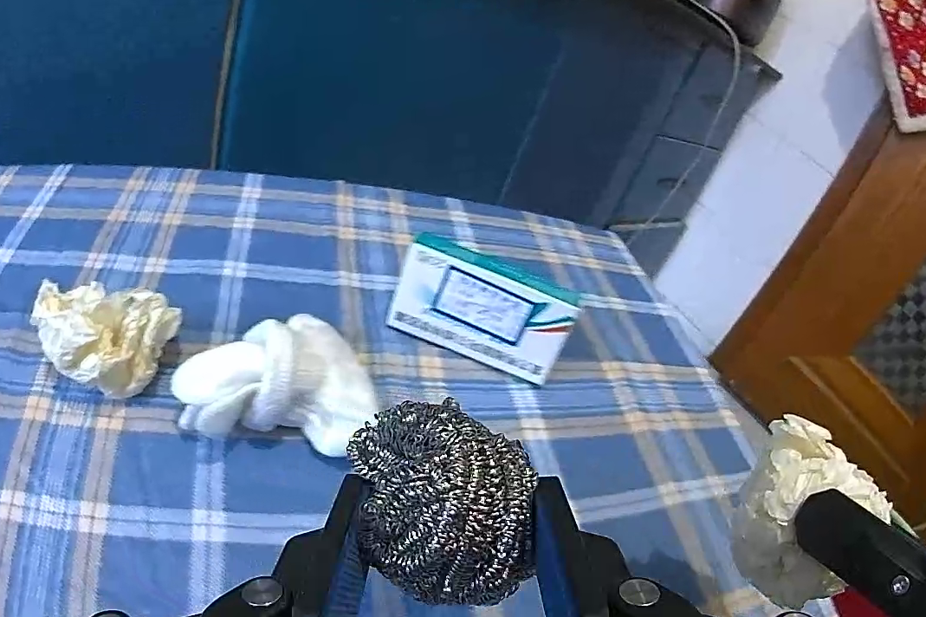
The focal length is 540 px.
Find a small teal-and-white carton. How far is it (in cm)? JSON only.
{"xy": [461, 301], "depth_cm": 26.5}
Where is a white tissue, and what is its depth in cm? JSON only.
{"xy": [100, 340], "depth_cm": 17.2}
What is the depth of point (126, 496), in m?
0.171
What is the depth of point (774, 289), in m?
1.176
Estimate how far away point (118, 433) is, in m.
0.187
